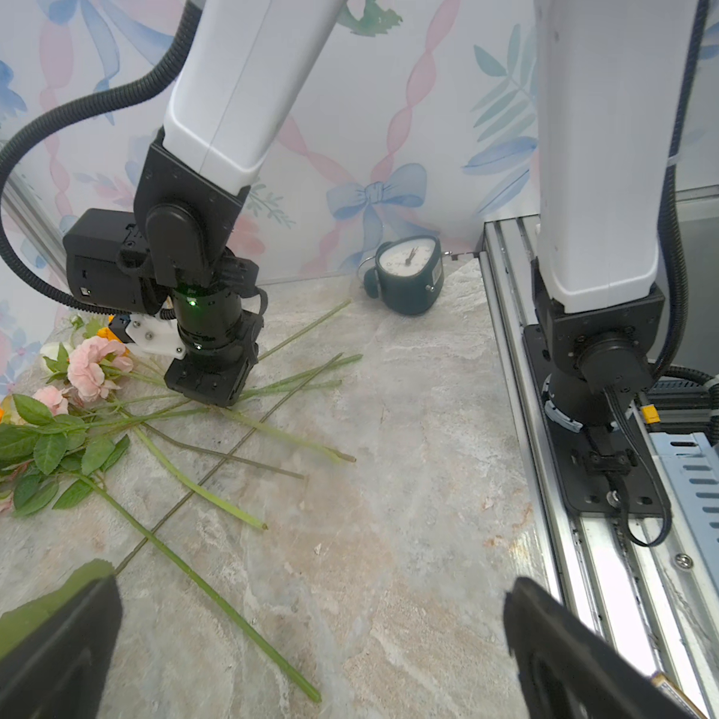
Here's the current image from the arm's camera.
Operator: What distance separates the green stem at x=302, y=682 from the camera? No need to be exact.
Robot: Approximately 297 mm
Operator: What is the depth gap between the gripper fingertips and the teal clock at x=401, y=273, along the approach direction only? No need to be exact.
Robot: Approximately 412 mm
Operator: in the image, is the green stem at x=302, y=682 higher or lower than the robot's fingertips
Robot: Lower
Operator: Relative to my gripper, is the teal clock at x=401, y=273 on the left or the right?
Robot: Right
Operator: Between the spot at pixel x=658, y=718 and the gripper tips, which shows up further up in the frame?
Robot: The gripper tips
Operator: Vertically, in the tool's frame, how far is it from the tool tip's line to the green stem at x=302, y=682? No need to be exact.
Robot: Down by 241 mm
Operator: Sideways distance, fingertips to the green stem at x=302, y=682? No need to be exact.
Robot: Left by 7 mm
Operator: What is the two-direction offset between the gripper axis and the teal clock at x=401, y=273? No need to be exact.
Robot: Right by 107 mm, down by 36 mm
